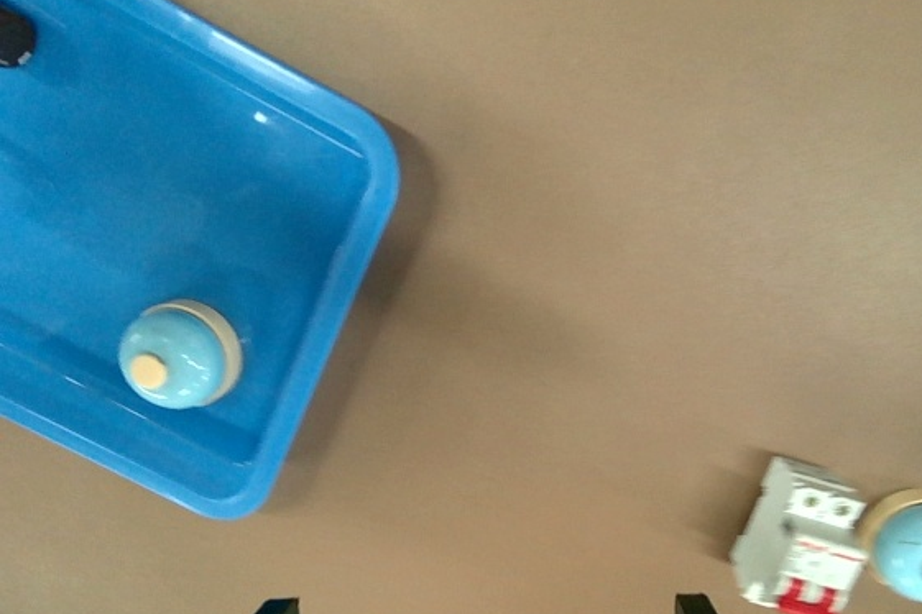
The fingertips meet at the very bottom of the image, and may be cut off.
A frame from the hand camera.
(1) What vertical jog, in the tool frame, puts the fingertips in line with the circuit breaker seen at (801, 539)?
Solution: Down 0.042 m.
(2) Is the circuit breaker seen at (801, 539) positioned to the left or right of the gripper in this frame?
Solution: right
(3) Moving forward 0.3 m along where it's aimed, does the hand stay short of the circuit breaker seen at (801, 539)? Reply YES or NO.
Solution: NO.
